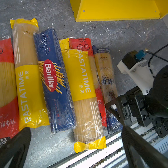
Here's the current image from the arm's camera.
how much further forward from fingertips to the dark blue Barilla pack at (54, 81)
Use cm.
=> 14.9 centimeters more.
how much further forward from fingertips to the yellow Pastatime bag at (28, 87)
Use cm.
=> 15.6 centimeters more.
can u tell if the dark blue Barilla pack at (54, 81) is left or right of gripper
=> Left, as far as I can tell.
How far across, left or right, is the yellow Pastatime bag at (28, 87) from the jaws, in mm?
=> Estimate: 127 millimeters left.
